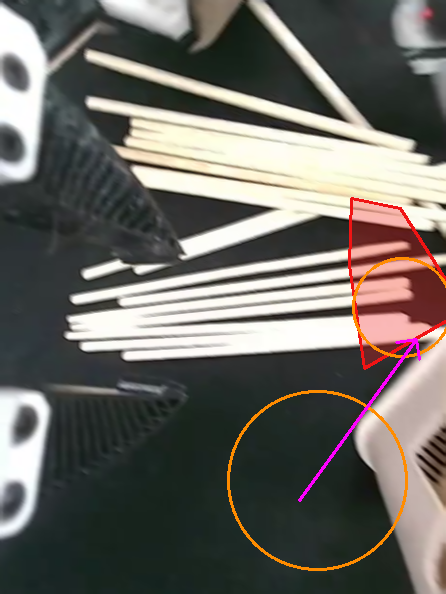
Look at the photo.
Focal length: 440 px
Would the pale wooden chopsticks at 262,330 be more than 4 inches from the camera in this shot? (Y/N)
Y
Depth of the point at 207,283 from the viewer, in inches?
It's roughly 9.7 inches from the lens.
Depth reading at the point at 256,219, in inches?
About 9.4 inches.
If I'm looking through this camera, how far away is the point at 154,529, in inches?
Maybe 10.1 inches.
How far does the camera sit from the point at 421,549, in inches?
About 5.2 inches from the camera.
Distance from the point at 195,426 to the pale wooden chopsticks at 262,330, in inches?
Roughly 2.7 inches.
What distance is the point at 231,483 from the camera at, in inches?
9.7 inches or so.
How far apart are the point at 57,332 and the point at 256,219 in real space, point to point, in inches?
That's roughly 5.4 inches.
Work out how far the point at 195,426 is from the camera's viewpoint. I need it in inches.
9.9 inches or so.
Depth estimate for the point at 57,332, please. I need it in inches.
Estimated at 10.5 inches.
